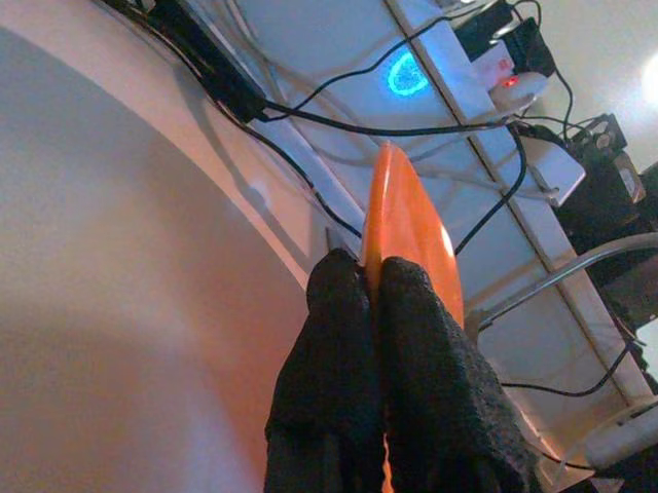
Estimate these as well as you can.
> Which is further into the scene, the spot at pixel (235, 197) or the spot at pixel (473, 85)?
spot at pixel (473, 85)
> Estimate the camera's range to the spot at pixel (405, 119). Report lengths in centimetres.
47.2
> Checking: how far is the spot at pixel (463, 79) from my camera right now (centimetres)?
44.7
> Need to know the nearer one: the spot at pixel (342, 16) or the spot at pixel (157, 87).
spot at pixel (157, 87)
